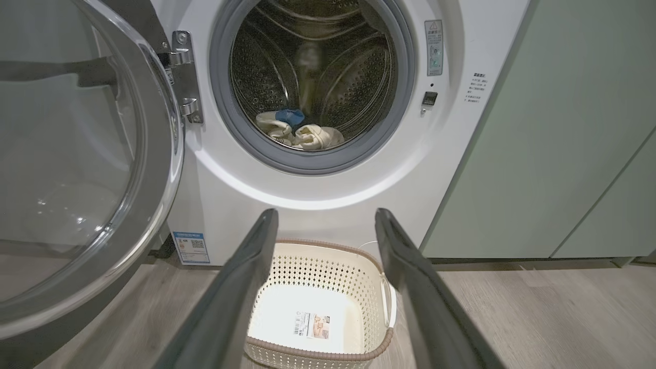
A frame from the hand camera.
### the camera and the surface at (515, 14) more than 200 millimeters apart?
Yes.

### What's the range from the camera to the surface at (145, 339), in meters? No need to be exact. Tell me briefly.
The z-distance from the camera to the surface at (145, 339) is 0.52 meters.

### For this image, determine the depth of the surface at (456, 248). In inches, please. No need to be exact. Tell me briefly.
Measured from the camera, the surface at (456, 248) is 26 inches away.

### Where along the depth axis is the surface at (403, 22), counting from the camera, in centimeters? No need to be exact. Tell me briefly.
The surface at (403, 22) has a depth from the camera of 36 centimeters.

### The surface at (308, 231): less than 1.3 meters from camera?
Yes.

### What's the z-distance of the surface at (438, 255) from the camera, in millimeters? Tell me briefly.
In this image, the depth of the surface at (438, 255) is roughly 665 millimeters.

